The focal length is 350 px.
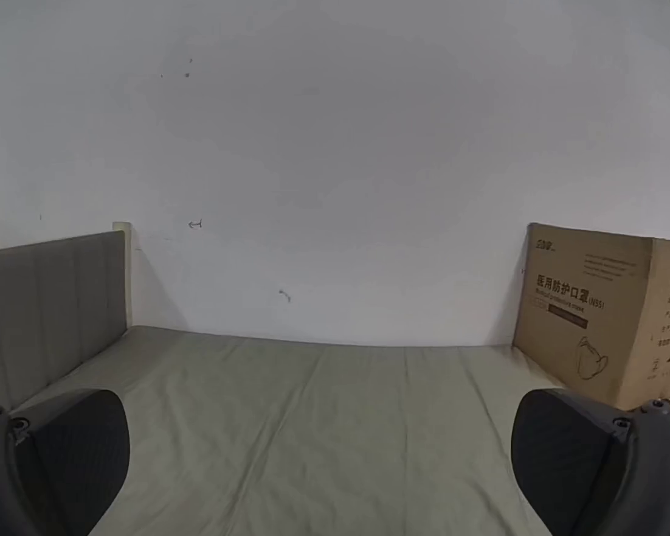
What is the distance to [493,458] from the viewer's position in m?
0.62

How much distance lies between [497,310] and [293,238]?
841 mm

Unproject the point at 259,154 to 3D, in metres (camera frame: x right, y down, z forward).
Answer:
(-0.258, -0.384, 1.115)

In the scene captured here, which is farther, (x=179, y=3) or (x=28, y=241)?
(x=28, y=241)

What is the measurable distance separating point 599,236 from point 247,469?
1.10 metres

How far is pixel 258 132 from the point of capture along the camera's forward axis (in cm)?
110.0

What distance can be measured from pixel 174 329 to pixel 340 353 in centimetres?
61.7

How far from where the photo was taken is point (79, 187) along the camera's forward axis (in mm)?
1073

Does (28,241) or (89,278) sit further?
(28,241)

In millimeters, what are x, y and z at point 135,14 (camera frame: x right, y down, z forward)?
(-793, -993, 966)

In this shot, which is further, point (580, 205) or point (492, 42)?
point (580, 205)

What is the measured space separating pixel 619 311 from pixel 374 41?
119.2 centimetres

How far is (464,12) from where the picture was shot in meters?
1.06

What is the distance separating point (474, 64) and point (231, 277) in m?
1.22

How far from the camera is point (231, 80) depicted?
3.469 ft

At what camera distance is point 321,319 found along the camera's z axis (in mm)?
1233

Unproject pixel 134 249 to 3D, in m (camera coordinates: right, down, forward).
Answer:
(-0.739, -0.056, 1.134)

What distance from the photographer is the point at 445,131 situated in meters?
1.14

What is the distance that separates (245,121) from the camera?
1.09m

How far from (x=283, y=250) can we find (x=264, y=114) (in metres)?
0.48

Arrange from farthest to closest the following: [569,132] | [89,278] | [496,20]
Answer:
[569,132], [496,20], [89,278]

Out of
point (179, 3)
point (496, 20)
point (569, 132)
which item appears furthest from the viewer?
point (569, 132)

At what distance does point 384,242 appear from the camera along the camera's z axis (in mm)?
1201
